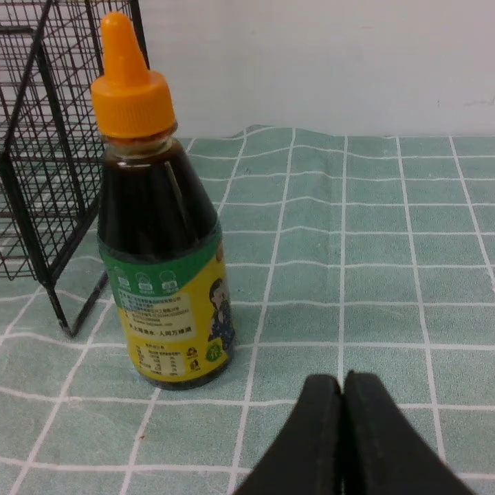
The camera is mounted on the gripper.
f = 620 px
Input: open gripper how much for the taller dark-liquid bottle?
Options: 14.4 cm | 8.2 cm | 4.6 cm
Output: 4.6 cm
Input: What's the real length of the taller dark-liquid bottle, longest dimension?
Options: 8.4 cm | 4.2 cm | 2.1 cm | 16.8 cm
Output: 16.8 cm
